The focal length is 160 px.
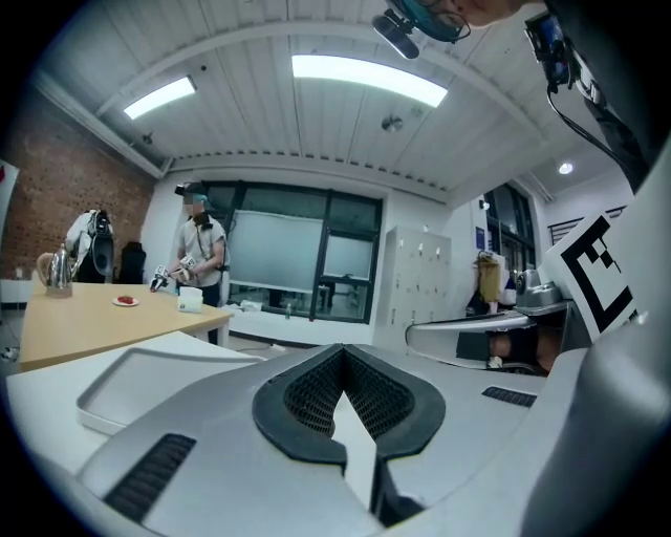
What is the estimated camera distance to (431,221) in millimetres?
2476

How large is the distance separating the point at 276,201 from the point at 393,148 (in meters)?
2.056

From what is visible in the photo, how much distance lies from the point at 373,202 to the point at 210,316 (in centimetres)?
280.9

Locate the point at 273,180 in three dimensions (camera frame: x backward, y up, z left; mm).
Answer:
(-2468, 1519, 1151)

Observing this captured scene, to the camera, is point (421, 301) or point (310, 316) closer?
point (421, 301)

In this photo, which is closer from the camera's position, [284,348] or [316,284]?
[284,348]

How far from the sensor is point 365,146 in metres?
1.846

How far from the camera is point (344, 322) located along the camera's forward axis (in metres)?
2.388

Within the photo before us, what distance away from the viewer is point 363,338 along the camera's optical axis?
7.367 feet

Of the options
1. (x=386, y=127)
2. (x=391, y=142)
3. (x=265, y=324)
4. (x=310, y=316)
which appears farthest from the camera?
(x=310, y=316)

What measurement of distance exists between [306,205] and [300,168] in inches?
24.68

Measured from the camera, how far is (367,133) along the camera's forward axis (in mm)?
1620

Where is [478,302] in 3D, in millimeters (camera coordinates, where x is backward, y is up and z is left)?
(-1967, -549, -2171)

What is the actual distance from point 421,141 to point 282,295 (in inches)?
116.84

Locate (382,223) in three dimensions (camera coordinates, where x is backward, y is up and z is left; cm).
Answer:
(-257.7, 73.5, -73.2)

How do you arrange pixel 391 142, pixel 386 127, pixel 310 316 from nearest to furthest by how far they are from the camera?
1. pixel 386 127
2. pixel 391 142
3. pixel 310 316

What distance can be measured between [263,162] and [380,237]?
7.461ft

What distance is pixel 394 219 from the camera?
7.896 ft

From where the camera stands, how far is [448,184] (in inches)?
87.10

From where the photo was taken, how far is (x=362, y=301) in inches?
102.35

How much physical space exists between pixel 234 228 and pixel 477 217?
15.407 feet

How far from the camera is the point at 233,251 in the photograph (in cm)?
237.4
